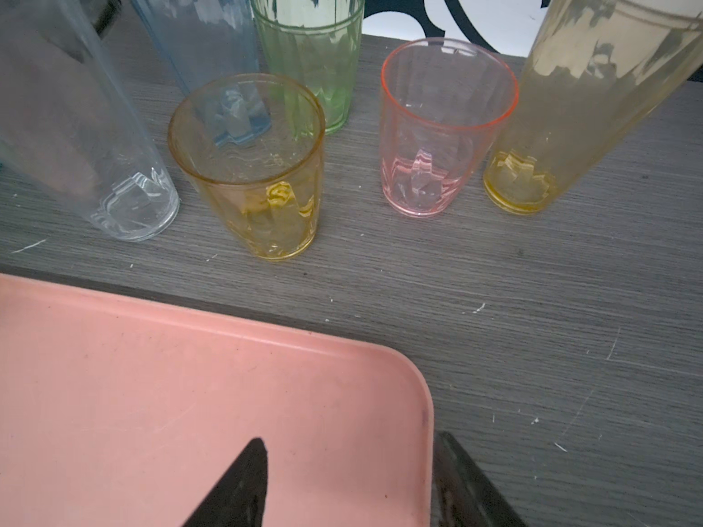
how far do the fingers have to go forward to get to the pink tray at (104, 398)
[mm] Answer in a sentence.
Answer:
The fingertips would draw level with the pink tray at (104, 398) after a forward move of 74 millimetres.
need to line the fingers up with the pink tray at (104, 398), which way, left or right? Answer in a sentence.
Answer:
The pink tray at (104, 398) is positioned to the gripper's left.
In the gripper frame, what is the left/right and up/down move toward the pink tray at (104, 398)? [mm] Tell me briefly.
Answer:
Go 151 millimetres left and 61 millimetres down.
